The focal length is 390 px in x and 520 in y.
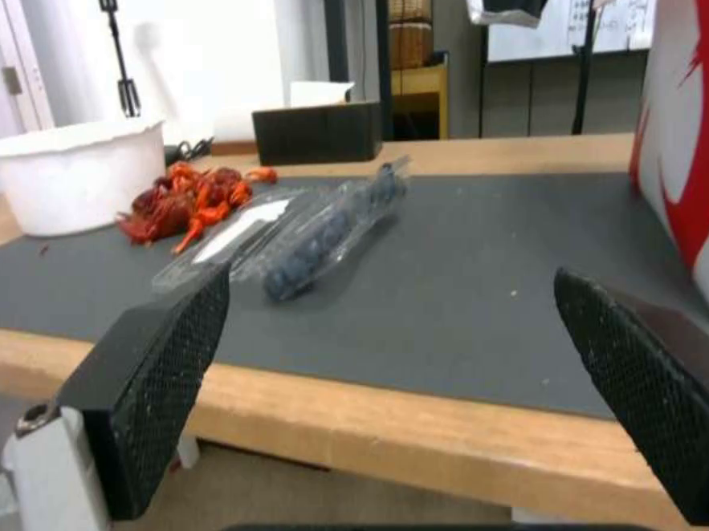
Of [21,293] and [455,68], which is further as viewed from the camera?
[455,68]

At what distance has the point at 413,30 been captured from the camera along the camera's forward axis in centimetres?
215.4

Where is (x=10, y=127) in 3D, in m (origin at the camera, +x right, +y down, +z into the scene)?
(-0.748, -0.227, 0.840)

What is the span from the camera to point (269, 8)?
805 mm

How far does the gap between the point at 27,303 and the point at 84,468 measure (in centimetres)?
40.3

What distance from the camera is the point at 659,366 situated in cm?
7.8

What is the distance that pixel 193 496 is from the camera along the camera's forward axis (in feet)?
3.791

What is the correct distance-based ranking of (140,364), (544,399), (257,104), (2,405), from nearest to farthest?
1. (140,364)
2. (544,399)
3. (257,104)
4. (2,405)

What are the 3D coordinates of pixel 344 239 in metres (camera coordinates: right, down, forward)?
(-0.008, -0.016, 0.326)

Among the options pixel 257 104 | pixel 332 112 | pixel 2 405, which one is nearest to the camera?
pixel 332 112

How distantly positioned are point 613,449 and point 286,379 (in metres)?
0.175

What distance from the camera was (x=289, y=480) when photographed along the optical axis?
1163 millimetres

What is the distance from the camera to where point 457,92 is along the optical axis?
2534 millimetres

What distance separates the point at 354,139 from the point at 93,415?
649 mm

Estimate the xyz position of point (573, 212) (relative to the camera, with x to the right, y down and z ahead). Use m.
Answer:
(0.233, -0.042, 0.408)

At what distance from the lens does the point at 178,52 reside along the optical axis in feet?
2.901

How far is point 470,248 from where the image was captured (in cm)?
36.6

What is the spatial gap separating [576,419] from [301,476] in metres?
1.095

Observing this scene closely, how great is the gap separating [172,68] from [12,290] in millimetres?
632

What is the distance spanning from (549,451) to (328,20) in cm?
89.1

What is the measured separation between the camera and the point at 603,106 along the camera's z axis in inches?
91.59

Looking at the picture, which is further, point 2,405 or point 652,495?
point 2,405

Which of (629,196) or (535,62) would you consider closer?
(629,196)
